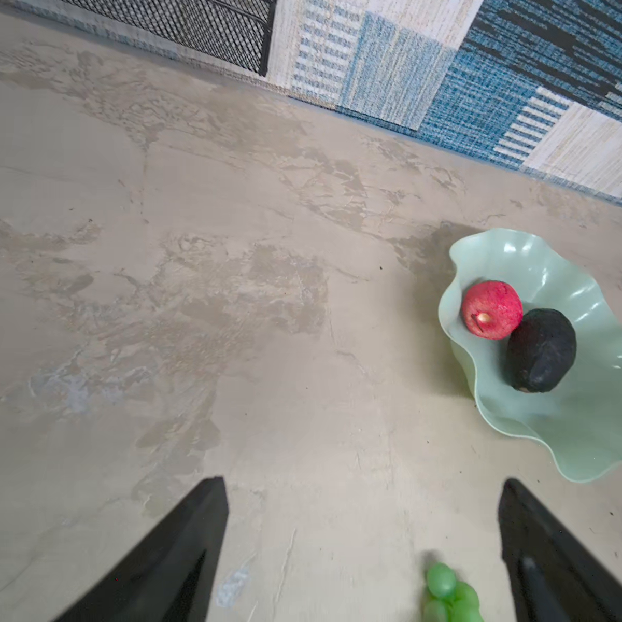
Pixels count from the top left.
1. Hey, quick one: is the red fruit @ (491,303) or the mint-green fruit bowl @ (591,420) closer to the gripper's fingertips?
A: the mint-green fruit bowl
B: the red fruit
B
2. gripper needs to avoid the avocado — move left or right?
A: right
B: left
B
3. i'm wondering: would 15 inches forward leave the fingertips short of the avocado?
A: Yes
B: No
B
